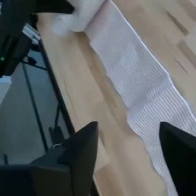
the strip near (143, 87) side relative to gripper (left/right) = right
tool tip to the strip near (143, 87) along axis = 13.6 cm
